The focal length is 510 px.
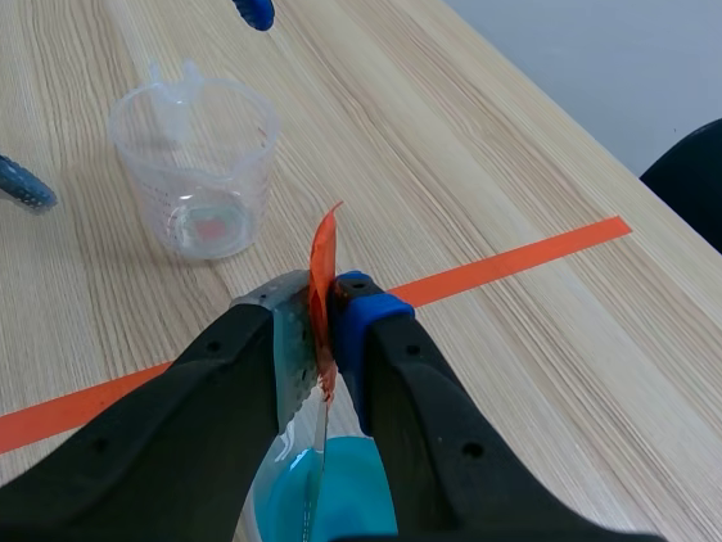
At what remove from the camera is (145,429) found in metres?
0.067

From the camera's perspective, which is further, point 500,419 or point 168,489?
point 500,419

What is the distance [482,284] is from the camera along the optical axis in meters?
0.361

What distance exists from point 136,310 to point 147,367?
0.134ft

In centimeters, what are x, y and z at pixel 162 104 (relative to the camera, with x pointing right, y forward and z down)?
(-12.6, 32.3, -10.5)

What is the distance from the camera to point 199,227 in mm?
300

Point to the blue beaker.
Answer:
(348,483)

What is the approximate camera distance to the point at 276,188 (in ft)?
1.286

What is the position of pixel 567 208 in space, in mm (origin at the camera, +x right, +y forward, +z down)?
(178, 429, -54)

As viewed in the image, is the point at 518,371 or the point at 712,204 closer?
the point at 518,371

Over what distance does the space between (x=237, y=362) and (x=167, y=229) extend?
24.5 cm

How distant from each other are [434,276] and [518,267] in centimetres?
6.9

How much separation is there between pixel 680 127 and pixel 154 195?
39.16 inches

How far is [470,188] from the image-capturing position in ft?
1.401

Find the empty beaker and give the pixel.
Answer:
(195, 162)

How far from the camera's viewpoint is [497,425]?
295mm

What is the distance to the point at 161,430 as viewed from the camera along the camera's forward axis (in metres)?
0.067

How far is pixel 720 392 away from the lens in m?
0.333

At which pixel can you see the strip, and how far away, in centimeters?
(315, 489), 24.7 centimeters

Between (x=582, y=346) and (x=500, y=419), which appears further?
(x=582, y=346)
